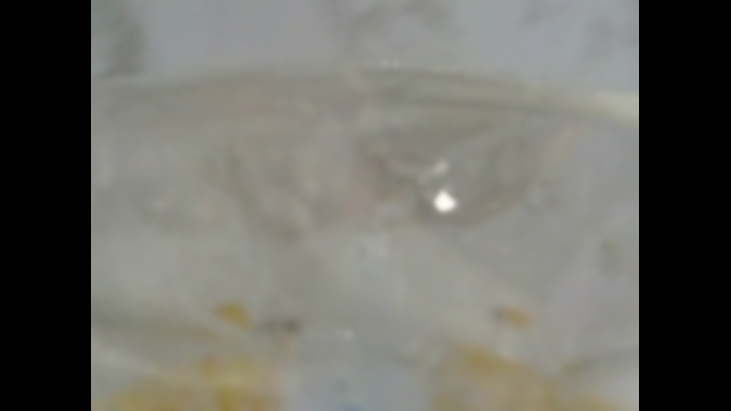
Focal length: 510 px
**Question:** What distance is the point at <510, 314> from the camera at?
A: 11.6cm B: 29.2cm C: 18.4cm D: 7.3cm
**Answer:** C

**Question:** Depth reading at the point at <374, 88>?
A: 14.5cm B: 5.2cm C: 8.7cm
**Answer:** A

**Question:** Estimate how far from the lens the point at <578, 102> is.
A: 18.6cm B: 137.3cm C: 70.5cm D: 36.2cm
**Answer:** A

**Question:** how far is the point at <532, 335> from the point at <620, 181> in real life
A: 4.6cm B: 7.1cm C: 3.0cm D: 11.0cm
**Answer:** B

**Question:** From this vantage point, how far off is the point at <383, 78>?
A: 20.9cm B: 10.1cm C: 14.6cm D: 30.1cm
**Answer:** C

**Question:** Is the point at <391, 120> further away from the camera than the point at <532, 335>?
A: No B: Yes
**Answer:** A

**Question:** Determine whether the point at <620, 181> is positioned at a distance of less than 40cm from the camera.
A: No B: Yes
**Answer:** B

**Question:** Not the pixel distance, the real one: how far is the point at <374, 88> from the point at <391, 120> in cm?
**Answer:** 1.1cm

